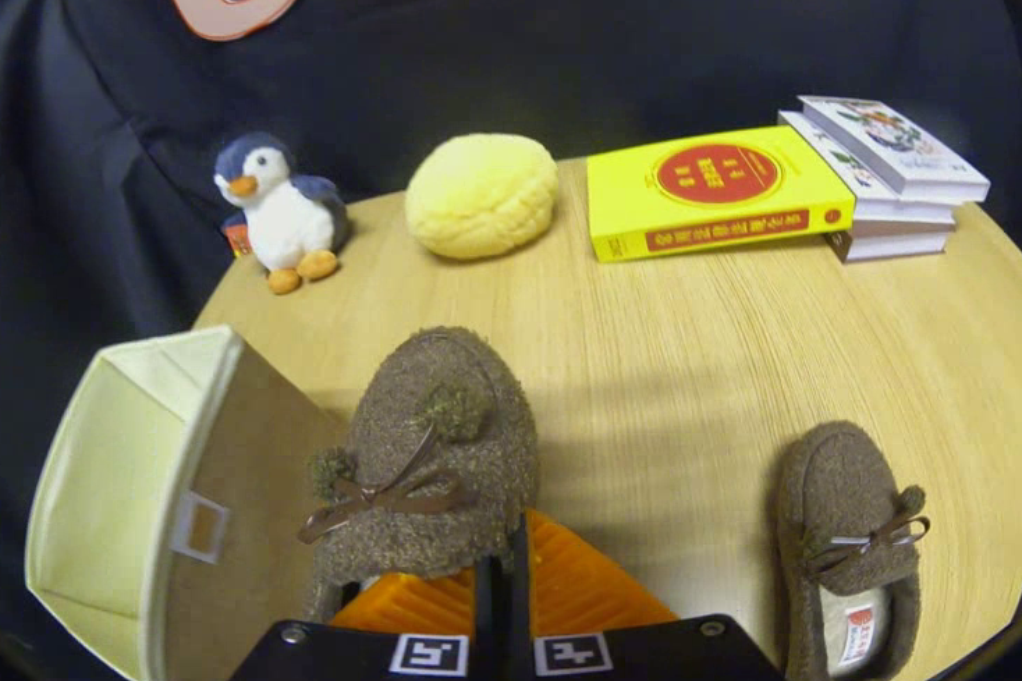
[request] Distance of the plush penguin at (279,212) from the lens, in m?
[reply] About 0.50 metres.
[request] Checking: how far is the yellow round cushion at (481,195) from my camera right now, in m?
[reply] About 0.42 metres.
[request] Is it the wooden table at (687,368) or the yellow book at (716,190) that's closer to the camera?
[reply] The wooden table.
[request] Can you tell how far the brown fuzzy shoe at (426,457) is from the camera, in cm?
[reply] About 13 centimetres.
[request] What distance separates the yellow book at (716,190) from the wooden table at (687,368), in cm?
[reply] About 21 centimetres.
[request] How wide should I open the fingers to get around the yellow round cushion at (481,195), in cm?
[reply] About 16 centimetres.
